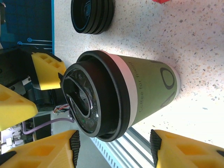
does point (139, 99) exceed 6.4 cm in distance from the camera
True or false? true
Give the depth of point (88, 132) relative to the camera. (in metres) 0.127 m
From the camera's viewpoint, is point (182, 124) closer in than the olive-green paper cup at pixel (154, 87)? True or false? false
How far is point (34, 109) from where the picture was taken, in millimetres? 134 mm
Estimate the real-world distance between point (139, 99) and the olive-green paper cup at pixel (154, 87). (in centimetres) 2.7 cm
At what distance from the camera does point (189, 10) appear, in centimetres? 16.1 cm
